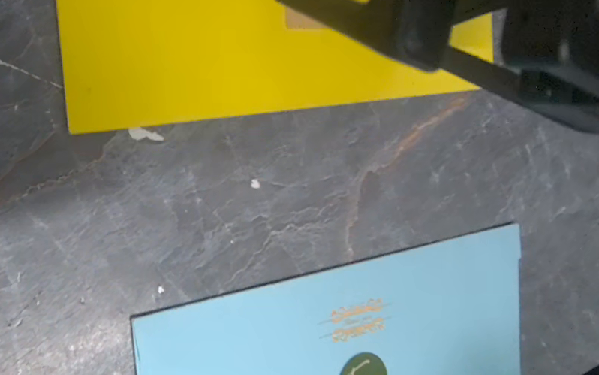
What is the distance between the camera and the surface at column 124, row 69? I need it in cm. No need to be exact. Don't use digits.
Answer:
eighteen centimetres
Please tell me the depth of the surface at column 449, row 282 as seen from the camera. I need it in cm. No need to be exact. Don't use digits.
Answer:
thirty centimetres
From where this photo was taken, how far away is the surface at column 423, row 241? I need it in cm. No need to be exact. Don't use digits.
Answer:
twenty-eight centimetres
